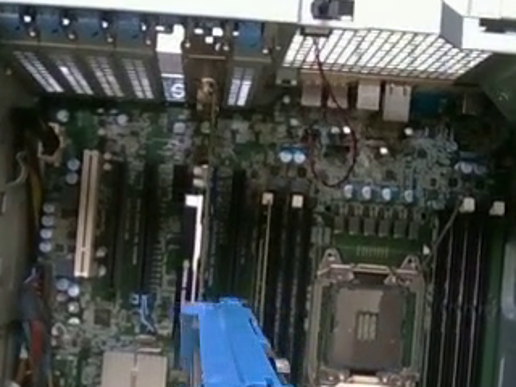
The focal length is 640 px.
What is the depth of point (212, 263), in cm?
43.7
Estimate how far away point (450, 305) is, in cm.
44.2
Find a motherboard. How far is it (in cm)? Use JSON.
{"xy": [350, 223], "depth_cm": 43.6}
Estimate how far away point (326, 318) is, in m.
0.442
